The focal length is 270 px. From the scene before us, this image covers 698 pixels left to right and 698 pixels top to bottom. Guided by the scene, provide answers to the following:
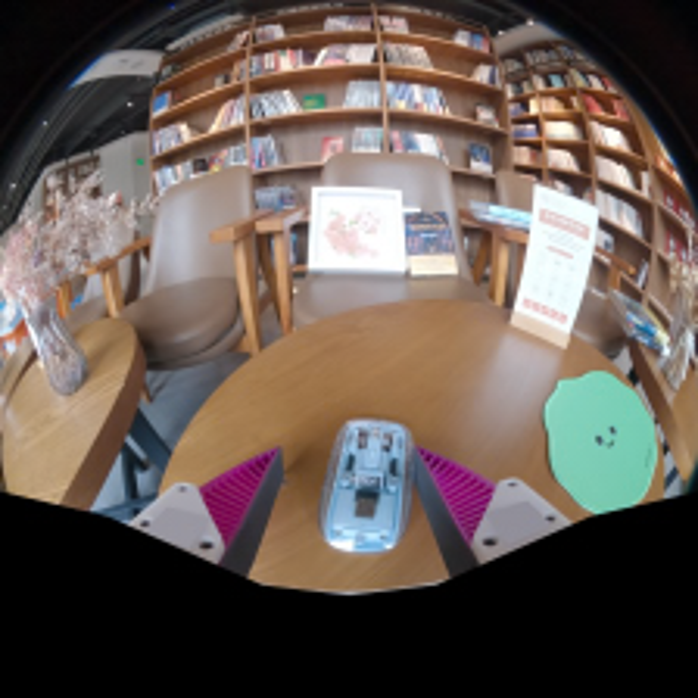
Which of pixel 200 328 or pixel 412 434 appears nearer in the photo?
pixel 412 434

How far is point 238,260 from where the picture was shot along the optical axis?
633mm

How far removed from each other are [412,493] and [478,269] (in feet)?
3.521

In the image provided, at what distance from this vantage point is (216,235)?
528 millimetres

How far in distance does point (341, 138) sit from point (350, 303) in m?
1.597

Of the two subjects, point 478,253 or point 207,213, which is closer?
point 207,213

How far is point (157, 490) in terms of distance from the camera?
2.009 ft

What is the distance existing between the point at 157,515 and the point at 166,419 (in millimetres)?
1083

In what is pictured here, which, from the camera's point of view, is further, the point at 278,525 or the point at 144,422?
the point at 144,422

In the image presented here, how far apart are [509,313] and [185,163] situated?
7.068 ft

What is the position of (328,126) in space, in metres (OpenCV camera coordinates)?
(-0.146, -1.564, 1.436)

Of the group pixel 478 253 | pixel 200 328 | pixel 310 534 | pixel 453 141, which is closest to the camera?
pixel 310 534

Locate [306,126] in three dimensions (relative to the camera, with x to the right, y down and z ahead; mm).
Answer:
(-301, -1572, 1428)

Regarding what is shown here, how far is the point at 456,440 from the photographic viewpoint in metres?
0.213

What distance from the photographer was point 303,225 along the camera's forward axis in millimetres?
1799

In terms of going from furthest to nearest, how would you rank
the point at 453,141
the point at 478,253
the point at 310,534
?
the point at 453,141, the point at 478,253, the point at 310,534

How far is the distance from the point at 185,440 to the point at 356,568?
0.611 ft

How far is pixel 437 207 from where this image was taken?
800mm

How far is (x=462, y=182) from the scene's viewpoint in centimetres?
166.4

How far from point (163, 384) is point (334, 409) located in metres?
1.176

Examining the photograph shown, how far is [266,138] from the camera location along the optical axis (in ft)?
4.257

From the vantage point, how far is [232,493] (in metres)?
0.098

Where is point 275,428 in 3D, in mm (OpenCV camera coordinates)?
(-66, 72, 230)
